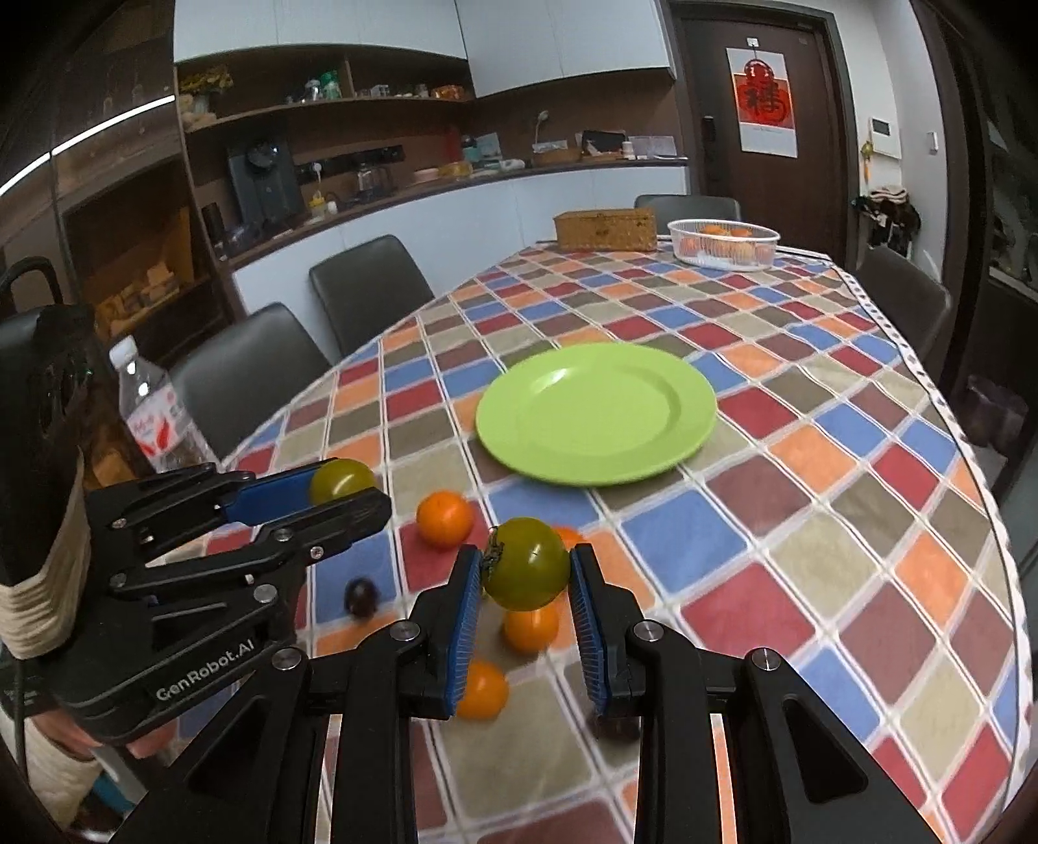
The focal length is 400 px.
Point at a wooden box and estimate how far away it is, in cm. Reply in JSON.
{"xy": [625, 230], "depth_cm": 83.7}
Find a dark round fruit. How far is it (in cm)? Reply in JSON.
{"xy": [362, 596], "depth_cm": 22.5}
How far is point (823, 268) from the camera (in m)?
0.679
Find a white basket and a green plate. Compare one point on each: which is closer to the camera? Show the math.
White basket: pixel (697, 247), depth ~ 71.3 cm
Green plate: pixel (592, 414), depth ~ 36.0 cm
Comparison: 36.0 < 71.3
Closer to the camera: green plate
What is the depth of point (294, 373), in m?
0.814
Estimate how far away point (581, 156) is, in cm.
165.5
